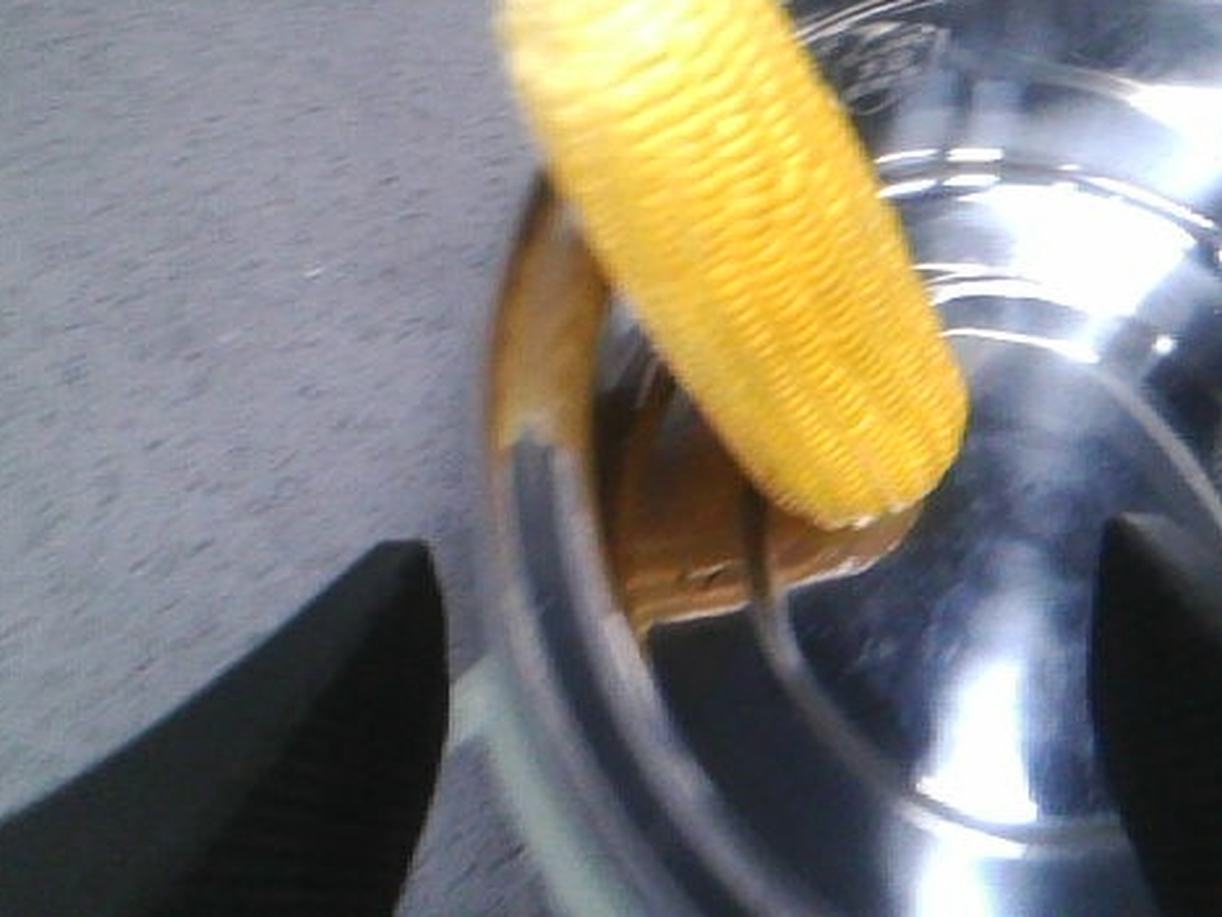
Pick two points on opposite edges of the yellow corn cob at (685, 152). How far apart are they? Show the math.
True size: about 4.1 cm
Opposite edges: (580, 212), (819, 77)
Size in the image = sqrt((819 - 580)^2 + (212 - 77)^2) = 274 px
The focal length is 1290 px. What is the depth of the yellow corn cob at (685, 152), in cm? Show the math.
Distance from the camera = focal length * true size / size in the image = 1290 * 4.1 / 274 = 19.3 cm
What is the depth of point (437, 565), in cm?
32.5
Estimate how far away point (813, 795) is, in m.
0.272
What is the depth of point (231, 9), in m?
0.402
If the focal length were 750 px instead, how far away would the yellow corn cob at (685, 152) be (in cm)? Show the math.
Distance from the camera = focal length * true size / size in the image = 750 * 4.1 / 274 = 11.2 cm
